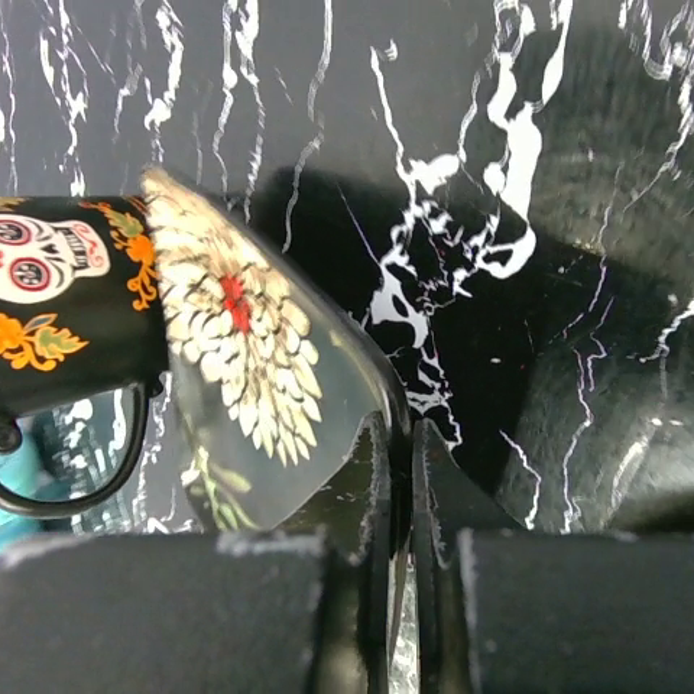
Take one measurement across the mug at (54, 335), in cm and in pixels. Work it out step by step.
True size ≈ 14.6 cm
Edge pixels: (54, 198), (54, 516)
Size in the image = 516 − 198 = 318 px
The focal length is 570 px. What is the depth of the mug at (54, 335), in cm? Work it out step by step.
Distance = focal length × true size / size in the image = 570 × 14.6 / 318 = 26.2 cm
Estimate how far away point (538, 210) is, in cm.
17.3
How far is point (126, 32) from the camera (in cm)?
27.5
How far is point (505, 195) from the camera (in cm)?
17.8
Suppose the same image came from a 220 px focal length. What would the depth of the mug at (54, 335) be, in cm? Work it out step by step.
Distance = focal length × true size / size in the image = 220 × 14.6 / 318 = 10.1 cm
